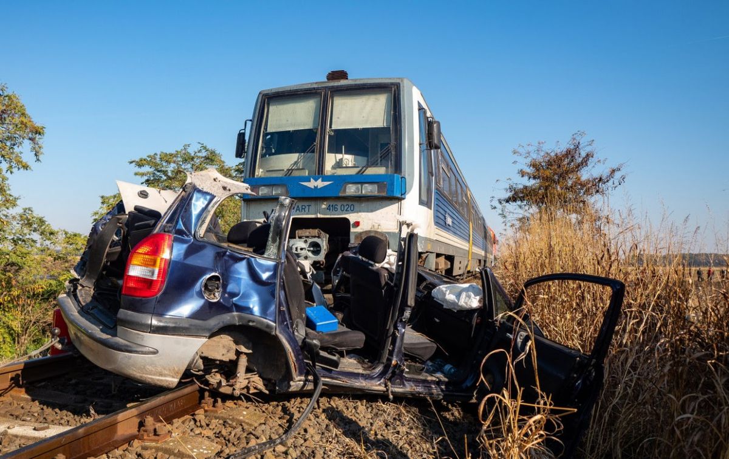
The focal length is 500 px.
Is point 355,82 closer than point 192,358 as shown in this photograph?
No

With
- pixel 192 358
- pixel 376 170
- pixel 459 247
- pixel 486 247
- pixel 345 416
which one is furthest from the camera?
pixel 486 247

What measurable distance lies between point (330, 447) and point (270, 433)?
41 cm

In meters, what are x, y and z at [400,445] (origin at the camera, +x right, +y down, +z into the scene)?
(0.23, 1.39, 3.21)

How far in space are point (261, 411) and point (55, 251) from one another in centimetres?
761

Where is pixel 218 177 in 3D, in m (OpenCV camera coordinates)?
(-1.01, -0.36, 3.43)

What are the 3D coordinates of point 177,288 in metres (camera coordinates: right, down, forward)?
(-1.08, 0.34, 2.88)

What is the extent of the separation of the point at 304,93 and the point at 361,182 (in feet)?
5.86

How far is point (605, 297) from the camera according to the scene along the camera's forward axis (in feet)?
14.5

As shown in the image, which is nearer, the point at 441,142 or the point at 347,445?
the point at 347,445

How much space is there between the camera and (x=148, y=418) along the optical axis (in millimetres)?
2982

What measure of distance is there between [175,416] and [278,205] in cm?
156

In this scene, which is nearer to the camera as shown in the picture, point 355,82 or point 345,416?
point 345,416

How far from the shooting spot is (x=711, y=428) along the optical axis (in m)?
2.59

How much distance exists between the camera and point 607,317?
114 inches

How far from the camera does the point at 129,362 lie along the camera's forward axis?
9.27 ft

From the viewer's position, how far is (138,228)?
3562mm

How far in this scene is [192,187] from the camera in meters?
3.21

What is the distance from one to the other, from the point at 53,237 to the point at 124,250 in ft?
22.2

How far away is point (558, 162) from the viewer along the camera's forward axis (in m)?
15.9

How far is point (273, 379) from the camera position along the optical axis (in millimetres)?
3332

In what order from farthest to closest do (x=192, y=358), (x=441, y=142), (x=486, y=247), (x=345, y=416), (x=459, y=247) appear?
1. (x=486, y=247)
2. (x=459, y=247)
3. (x=441, y=142)
4. (x=345, y=416)
5. (x=192, y=358)

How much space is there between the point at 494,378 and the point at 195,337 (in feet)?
6.92
